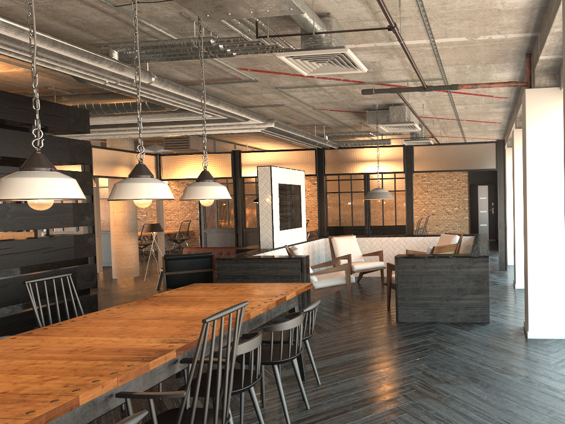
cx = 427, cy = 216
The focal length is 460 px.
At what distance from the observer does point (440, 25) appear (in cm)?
417

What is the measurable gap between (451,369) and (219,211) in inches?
370

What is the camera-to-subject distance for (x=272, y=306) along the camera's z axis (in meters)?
3.37

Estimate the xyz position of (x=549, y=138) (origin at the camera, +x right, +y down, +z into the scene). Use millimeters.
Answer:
(1286, -829, 4859)

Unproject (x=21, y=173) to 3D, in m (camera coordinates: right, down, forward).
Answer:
(-1.86, -0.20, 2.10)

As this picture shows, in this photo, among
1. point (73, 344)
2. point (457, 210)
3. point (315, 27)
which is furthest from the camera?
point (457, 210)

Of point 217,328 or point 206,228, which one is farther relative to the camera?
point 206,228

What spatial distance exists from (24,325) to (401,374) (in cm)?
418

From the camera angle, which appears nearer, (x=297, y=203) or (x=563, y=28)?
(x=563, y=28)

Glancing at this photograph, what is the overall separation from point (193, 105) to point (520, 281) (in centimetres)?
547

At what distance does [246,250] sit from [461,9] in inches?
201

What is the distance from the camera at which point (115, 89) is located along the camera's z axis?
4852 millimetres

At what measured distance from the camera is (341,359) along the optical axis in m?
4.44

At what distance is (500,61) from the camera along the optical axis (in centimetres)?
529

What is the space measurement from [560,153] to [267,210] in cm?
455

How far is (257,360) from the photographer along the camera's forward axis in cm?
273

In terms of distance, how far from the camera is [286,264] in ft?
19.4

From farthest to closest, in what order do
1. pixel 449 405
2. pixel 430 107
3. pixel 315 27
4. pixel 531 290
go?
pixel 430 107 → pixel 531 290 → pixel 315 27 → pixel 449 405

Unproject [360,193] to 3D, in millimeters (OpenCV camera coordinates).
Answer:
(-1652, -560, 11130)

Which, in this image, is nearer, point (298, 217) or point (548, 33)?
point (548, 33)

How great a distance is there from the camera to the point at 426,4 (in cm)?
373

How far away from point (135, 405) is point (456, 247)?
160 inches

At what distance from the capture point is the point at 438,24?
4.14 meters
